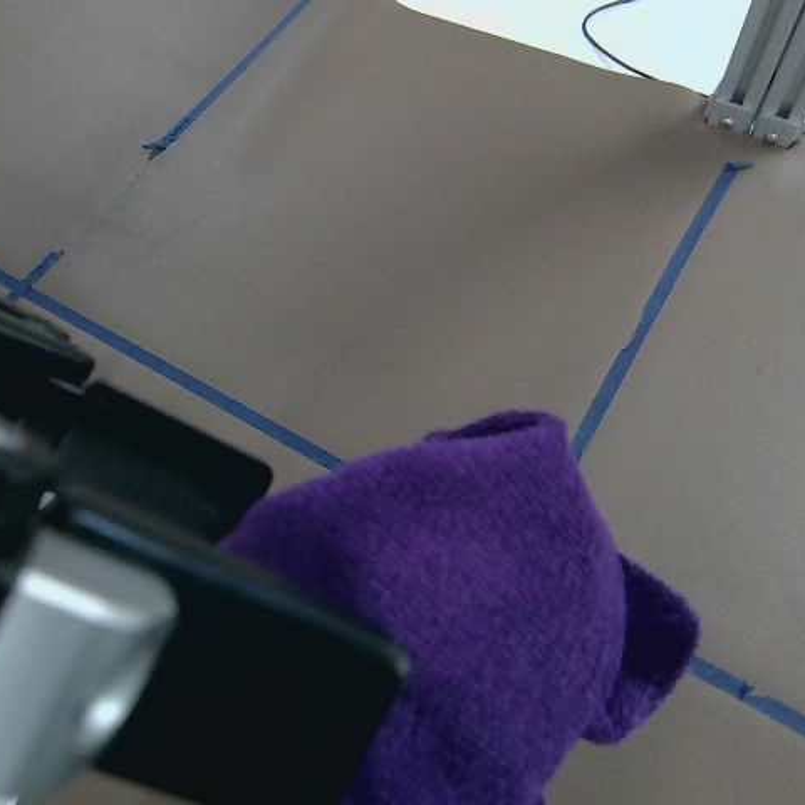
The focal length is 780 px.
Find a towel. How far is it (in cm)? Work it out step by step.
Position in the image: (463, 540)
Opposite edges: (397, 449), (551, 775)
Size in the image = √((551 - 397)² + (775 - 449)²) = 361 px
Real size ≈ 5.6 cm
Depth = focal length × real size / size in the image = 780 × 5.6 / 361 = 12.1 cm
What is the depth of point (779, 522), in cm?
43.2
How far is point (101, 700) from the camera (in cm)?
9.3
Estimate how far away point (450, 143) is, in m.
0.60
